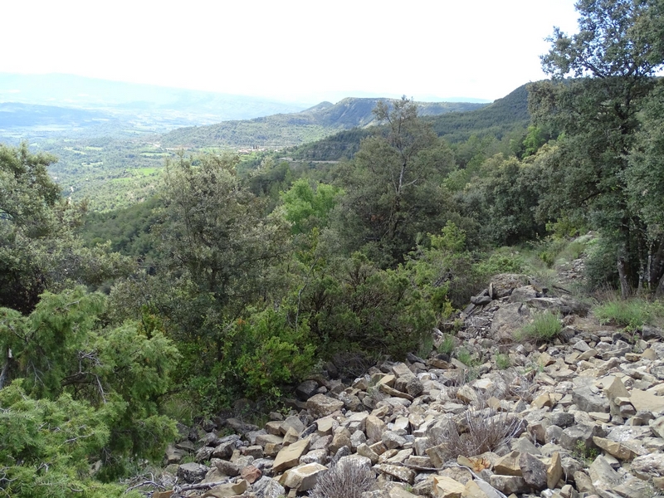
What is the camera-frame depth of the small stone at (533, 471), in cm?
346.7
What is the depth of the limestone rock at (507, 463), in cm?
358.4
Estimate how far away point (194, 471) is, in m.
4.863
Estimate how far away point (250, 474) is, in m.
4.539
